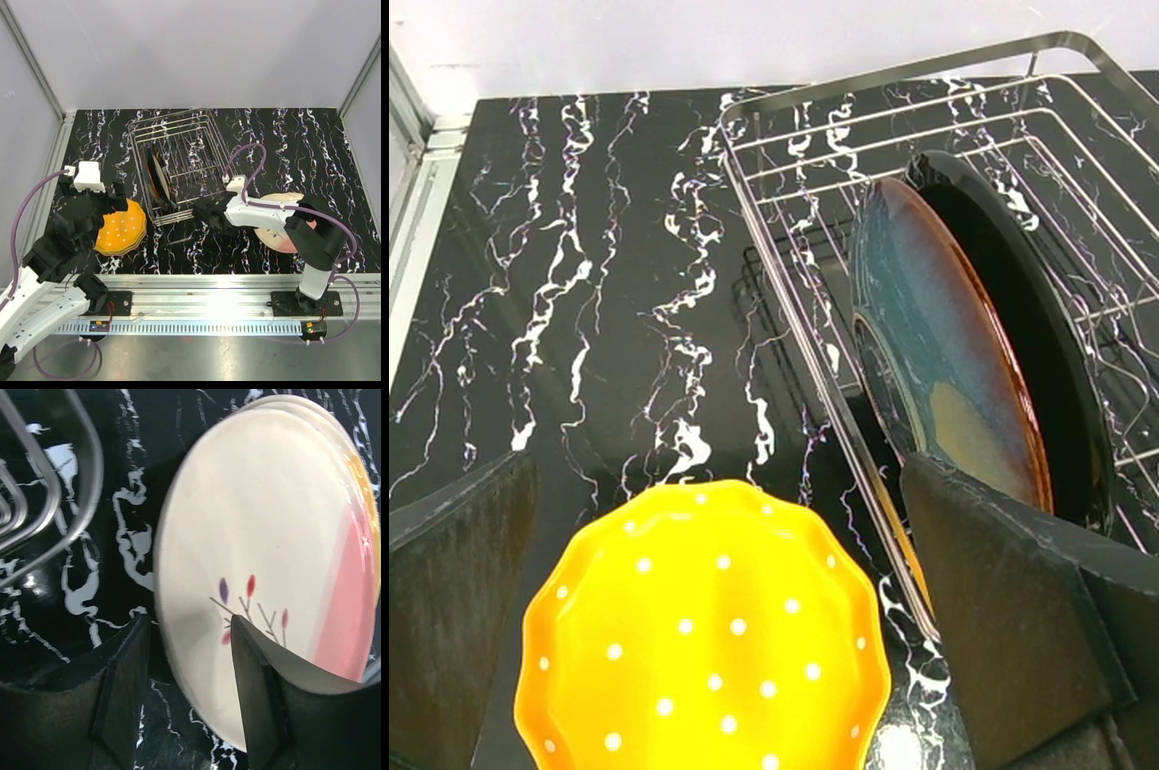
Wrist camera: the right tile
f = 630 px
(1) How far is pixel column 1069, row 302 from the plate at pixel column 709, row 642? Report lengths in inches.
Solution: 15.2
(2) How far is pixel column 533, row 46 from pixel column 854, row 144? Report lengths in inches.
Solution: 13.0
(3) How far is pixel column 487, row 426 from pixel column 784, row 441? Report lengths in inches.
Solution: 8.7
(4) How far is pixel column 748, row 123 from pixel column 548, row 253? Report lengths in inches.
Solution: 9.6
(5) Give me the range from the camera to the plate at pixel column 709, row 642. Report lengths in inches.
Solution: 13.4
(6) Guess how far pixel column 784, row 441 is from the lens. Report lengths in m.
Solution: 0.450
